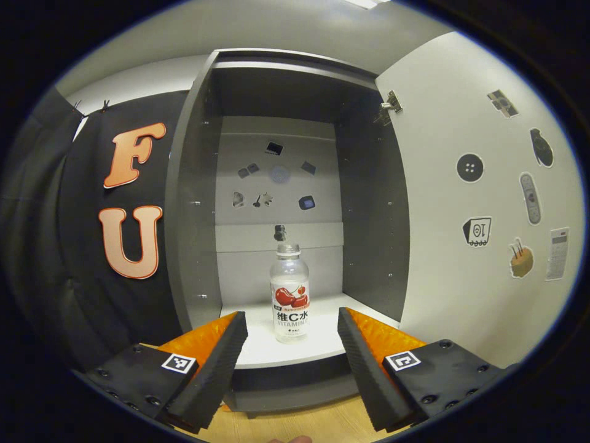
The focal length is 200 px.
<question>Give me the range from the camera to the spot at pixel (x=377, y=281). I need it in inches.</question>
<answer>15.8</answer>
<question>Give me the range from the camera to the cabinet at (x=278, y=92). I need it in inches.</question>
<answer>14.7</answer>
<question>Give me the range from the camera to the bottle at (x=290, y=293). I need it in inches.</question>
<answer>11.4</answer>
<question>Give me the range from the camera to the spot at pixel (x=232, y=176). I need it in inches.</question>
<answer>20.1</answer>
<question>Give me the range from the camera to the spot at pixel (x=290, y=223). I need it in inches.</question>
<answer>21.0</answer>
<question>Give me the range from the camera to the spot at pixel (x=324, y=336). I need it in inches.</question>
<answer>12.1</answer>
